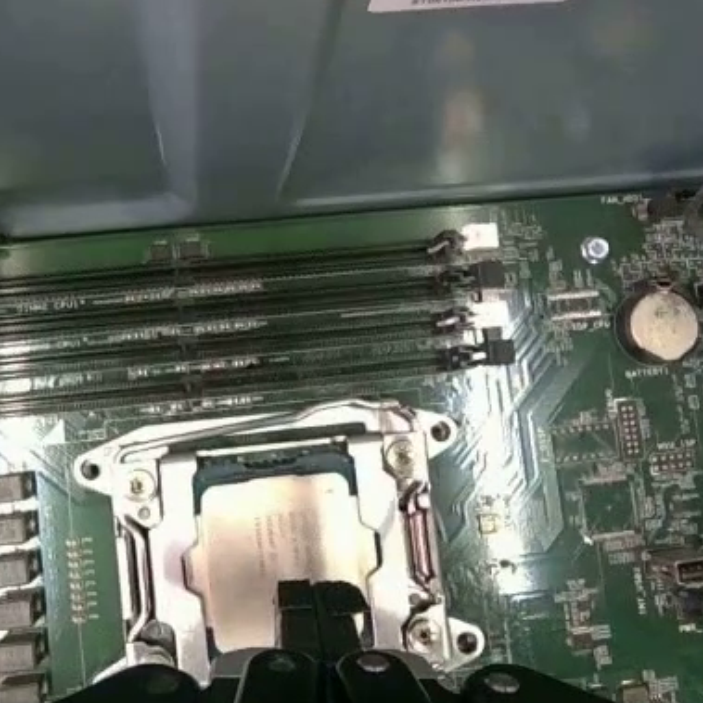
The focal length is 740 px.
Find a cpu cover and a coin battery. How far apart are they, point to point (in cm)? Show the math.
Cpu cover: pixel (264, 433), depth ≈ 19.5 cm
Coin battery: pixel (657, 318), depth ≈ 20.3 cm
Offset in the image plane ≈ 11.4 cm
Depth offset = 20.3 - 19.5 = 0.8 cm
Distance = √(offset in the image plane² + depth offset²) = √(11.4² + 0.8²) = 11.4 cm
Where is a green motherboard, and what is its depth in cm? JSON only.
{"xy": [566, 488], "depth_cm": 20.2}
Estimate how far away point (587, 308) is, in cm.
20.8
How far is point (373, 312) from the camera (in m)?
0.20
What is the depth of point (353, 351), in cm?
20.0
